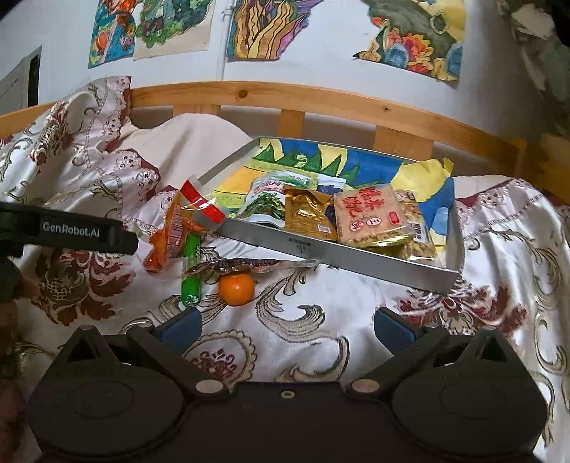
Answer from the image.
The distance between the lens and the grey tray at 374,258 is 246 mm.
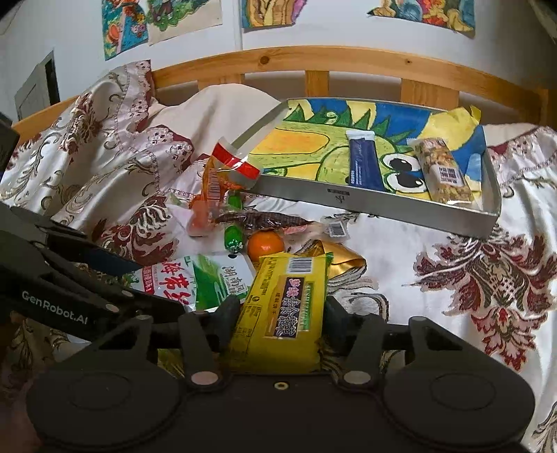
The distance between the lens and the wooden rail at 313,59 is 411 mm.
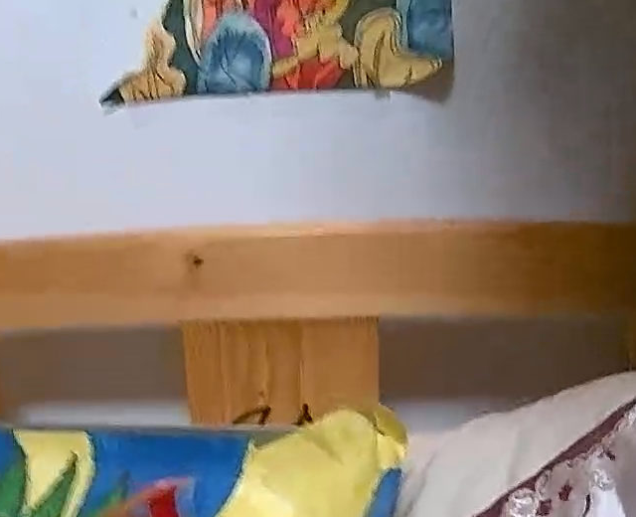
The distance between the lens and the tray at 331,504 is 336 mm.
